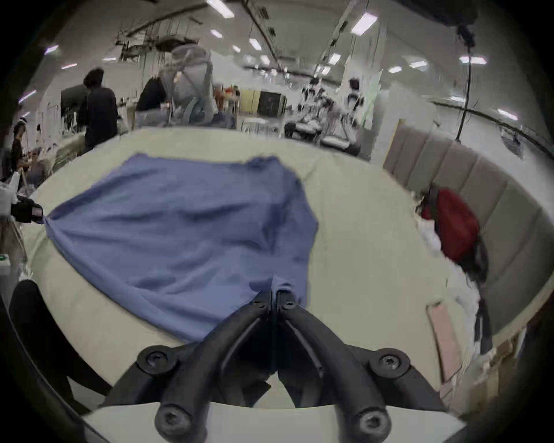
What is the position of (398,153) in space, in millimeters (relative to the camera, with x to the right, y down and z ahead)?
(711, -398, 736)

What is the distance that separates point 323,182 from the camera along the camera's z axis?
471 millimetres

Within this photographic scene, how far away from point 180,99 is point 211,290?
147.4 cm

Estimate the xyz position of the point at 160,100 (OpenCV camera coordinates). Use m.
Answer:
(-1.116, -1.164, 1.014)

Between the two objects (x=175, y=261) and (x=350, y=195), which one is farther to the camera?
(x=350, y=195)

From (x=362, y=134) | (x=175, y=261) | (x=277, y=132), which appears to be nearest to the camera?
(x=175, y=261)

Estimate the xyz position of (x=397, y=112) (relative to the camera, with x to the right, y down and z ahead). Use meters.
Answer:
(2.031, -1.845, 1.855)

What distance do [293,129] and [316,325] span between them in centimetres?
368.9

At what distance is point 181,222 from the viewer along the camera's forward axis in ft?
0.780

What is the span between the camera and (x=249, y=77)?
5.023 m

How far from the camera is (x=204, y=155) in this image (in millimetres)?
498

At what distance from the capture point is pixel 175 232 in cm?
22.2

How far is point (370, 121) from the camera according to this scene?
8.233 ft

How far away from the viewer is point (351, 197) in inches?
17.20

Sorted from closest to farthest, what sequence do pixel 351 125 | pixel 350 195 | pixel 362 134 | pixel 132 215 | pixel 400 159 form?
1. pixel 132 215
2. pixel 350 195
3. pixel 400 159
4. pixel 351 125
5. pixel 362 134

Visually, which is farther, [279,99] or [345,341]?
[279,99]

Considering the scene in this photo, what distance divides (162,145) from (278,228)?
67.1cm

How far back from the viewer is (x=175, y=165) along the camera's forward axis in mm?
392

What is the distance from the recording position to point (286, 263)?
217 millimetres

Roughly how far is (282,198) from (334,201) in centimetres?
15.6

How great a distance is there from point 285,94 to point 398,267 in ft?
24.537

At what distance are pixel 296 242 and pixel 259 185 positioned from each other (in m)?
0.163

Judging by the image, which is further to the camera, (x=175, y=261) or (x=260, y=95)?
(x=260, y=95)
